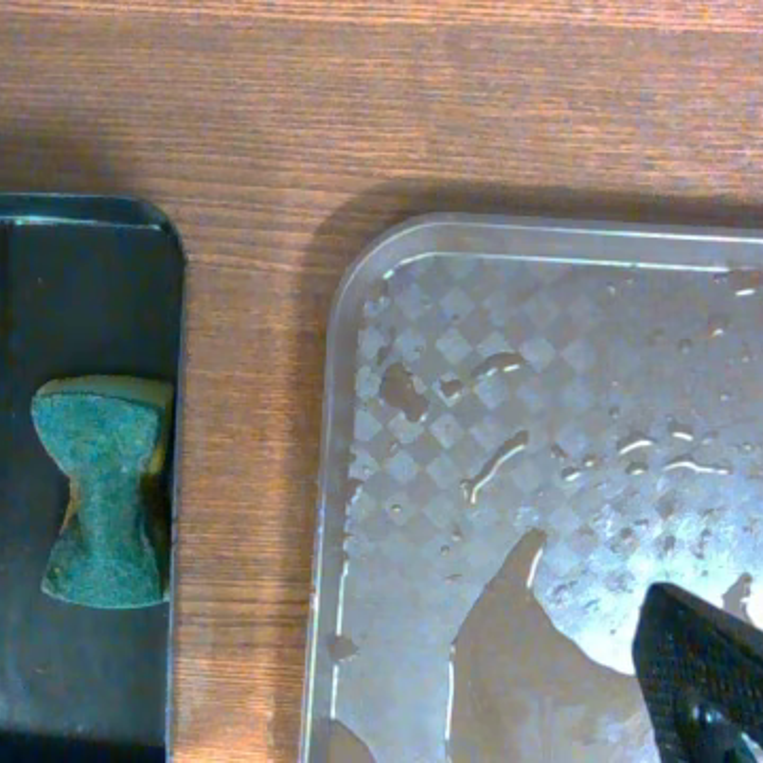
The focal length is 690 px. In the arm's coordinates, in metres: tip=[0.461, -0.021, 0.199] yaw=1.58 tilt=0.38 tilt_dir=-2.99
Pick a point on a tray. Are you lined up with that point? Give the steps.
Tray: at (643, 403)
Spot straight below the gripper: (328, 427)
Error right in the picture ≈ 0.133 m
Error up in the picture ≈ 0.012 m
Picture right, in the arm's axes = (cos(yaw), sin(yaw)) = (cos(1.58), sin(1.58)) = (-0.009, 1.000)
Picture up, in the arm's axes = (-sin(yaw), cos(yaw)) = (-1.000, -0.009)
Move = error right × picture right + error up × picture up = 0.133 × (-0.009, 1.000) + 0.012 × (-1.000, -0.009) = (-0.013, 0.133) m
New position = tip + move = (0.461, -0.021) + (-0.013, 0.133) = (0.448, 0.112) m
Length of the move = √((-0.013)² + 0.133²) = 0.134 m
Lined up (within 0.02 m)? 0.134 ≥ 0.02, so no
